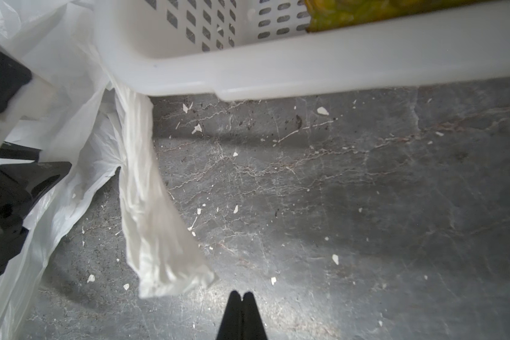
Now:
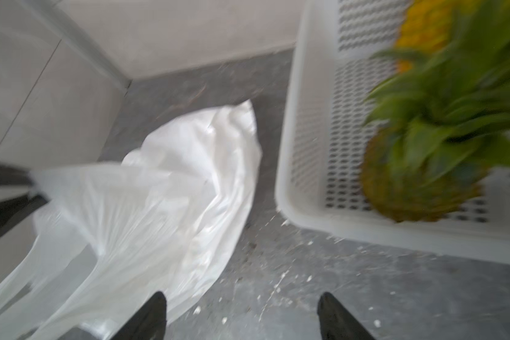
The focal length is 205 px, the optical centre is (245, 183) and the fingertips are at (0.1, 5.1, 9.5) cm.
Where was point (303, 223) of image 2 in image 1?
[153, 83]
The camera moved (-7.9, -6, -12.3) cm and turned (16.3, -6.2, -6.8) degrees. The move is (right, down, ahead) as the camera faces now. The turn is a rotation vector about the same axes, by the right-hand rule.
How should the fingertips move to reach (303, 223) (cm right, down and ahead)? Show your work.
Same point in image 1: (153, 83)
Lens distortion: small
Corrected for the turn = (153, 83) rotated by (-16.3, 6.2, 6.8) degrees = (193, 143)
Shift in x = 193 − 303 = -110 px
Pixels from centre = 193 − 245 = -52 px
Depth = (focal length × move right − pixels from centre × move ahead) ÷ shift = (205 × (-7.9) − (-52) × (-12.3)) ÷ (-110) = (-1619.5 − 639.6) ÷ (-110) = -2259.1 ÷ (-110) = 20.5 cm
Right of the camera ≈ 5.8 cm
Down from the camera ≈ 3.7 cm
Offset = (right, down, depth) − fingertips = (5.8, 3.7, 20.5) − (0.1, 5.1, 9.5) = (5.7, -1.4, 11.0) cm
Between the fingers? no
